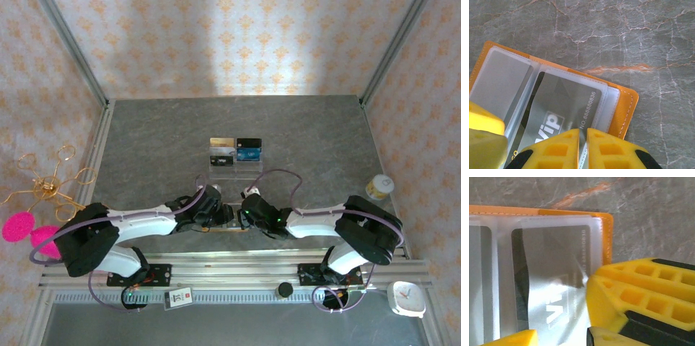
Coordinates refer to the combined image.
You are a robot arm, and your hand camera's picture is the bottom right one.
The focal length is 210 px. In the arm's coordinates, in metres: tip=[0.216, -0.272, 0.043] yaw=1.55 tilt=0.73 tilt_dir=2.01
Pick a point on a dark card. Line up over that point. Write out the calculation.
Dark card: at (550, 265)
Going straight down, the gripper lands at: (530, 318)
Error right in the picture ≈ 0.014 m
Error up in the picture ≈ 0.028 m
Picture right, in the arm's axes = (cos(yaw), sin(yaw)) = (cos(1.55), sin(1.55)) = (0.021, 1.000)
Picture up, in the arm's axes = (-sin(yaw), cos(yaw)) = (-1.000, 0.021)
Move = error right × picture right + error up × picture up = 0.014 × (0.021, 1.000) + 0.028 × (-1.000, 0.021) = (-0.028, 0.015) m
Target = tip + move = (0.216, -0.272) + (-0.028, 0.015) = (0.188, -0.257) m
Length of the move = √((-0.028)² + 0.015²) = 0.032 m
Lined up before the move (within 0.02 m)? 0.032 ≥ 0.02, so no
